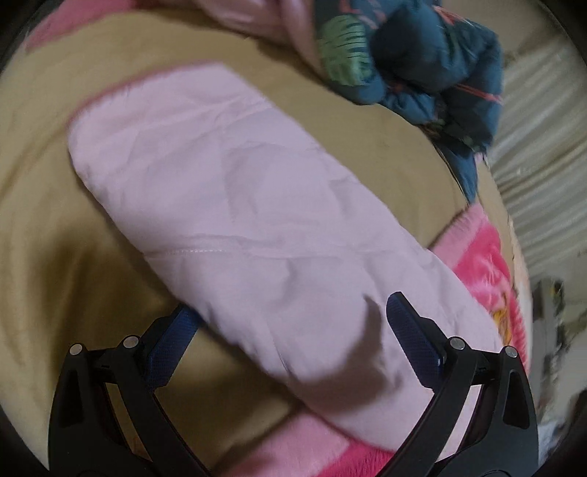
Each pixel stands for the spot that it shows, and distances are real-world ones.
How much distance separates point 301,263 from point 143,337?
0.087 metres

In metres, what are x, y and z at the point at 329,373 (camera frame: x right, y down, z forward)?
(0.019, 0.075, 0.103)

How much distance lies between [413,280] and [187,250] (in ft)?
0.498

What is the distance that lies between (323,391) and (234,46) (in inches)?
14.96

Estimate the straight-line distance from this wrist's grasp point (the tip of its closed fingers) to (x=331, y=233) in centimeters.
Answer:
4.3

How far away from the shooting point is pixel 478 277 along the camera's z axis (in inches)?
10.41

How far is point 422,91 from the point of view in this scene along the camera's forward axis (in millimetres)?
347

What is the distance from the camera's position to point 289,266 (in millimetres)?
120

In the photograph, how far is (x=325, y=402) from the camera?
0.321ft

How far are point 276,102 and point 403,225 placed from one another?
0.627ft

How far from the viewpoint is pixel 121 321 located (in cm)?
8.3

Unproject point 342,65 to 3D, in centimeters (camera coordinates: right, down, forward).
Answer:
(6.6, -22.7, 24.0)

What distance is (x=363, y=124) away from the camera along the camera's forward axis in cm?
27.8

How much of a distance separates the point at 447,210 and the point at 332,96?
25.7cm

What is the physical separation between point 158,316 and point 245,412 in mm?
70

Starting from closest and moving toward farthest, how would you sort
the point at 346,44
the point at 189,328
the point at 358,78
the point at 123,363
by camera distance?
1. the point at 123,363
2. the point at 189,328
3. the point at 346,44
4. the point at 358,78

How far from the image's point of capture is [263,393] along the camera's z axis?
0.333 ft

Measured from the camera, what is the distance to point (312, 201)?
0.468 ft

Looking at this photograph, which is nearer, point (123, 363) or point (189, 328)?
point (123, 363)

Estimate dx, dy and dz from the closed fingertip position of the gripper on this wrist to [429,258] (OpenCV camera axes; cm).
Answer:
(12.6, -1.2, 5.1)

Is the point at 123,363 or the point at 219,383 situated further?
the point at 219,383

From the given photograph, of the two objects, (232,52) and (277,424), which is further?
(232,52)

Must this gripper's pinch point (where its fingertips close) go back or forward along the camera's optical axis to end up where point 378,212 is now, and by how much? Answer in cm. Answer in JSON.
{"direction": "forward", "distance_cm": 3.4}

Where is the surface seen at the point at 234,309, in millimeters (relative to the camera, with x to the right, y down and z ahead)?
(-27, 35, 97)

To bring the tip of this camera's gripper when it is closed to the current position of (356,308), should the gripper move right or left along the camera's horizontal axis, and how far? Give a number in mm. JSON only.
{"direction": "right", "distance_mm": 36}

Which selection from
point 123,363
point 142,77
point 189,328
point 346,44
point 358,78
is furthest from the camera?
point 358,78

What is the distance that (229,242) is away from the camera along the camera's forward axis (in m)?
0.110
